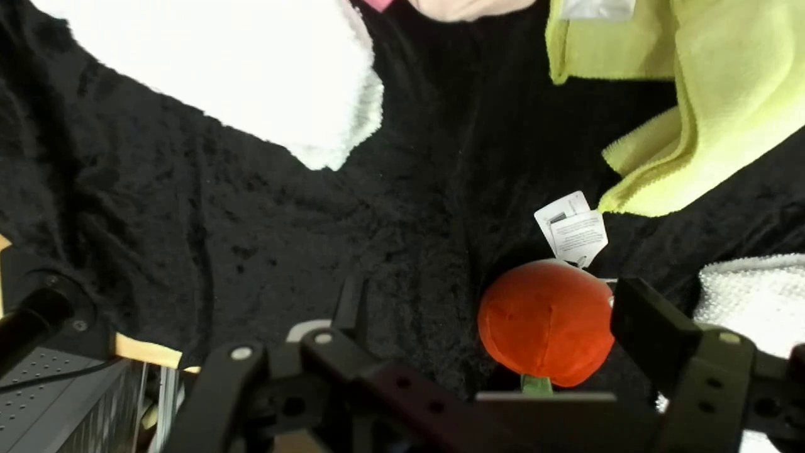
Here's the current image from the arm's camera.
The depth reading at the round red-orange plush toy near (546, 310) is 26 cm.
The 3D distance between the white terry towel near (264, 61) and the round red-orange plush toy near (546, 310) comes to 19 cm.
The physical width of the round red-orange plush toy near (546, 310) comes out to 8 cm.
